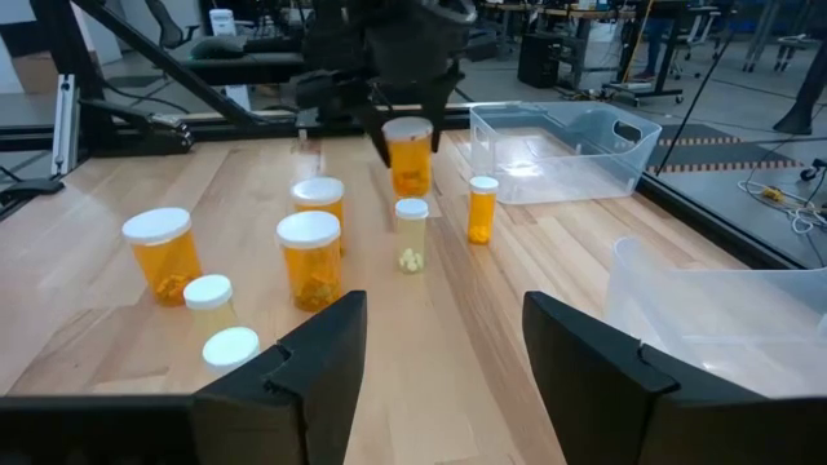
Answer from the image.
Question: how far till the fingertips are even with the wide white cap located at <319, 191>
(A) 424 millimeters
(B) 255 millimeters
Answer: B

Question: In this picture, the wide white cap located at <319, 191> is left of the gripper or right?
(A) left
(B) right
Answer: A

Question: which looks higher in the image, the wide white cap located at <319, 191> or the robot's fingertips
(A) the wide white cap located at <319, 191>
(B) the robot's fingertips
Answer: A

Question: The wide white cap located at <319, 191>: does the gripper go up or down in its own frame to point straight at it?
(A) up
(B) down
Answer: B

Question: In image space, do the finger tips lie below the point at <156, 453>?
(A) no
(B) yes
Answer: A

